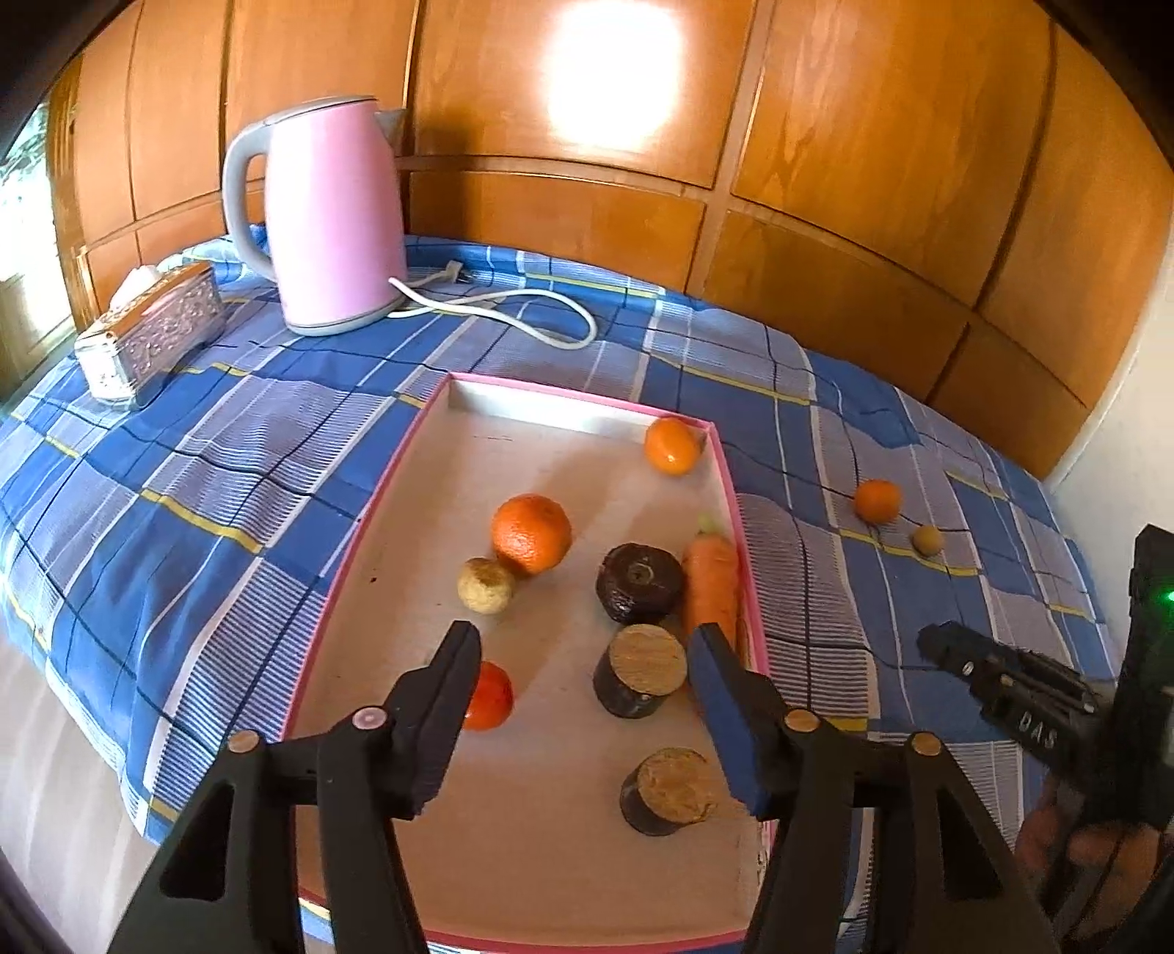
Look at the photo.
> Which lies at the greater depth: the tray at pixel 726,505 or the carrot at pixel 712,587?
The tray is further.
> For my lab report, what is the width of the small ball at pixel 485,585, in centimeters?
Close to 2.6 centimeters.
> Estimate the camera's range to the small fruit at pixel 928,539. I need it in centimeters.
Maybe 29.4 centimeters.
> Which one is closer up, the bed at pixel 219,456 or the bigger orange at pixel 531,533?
The bigger orange is the nearer one.
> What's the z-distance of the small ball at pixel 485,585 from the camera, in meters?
About 0.192 meters.
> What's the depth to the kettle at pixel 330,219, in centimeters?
Its depth is about 29.8 centimeters.
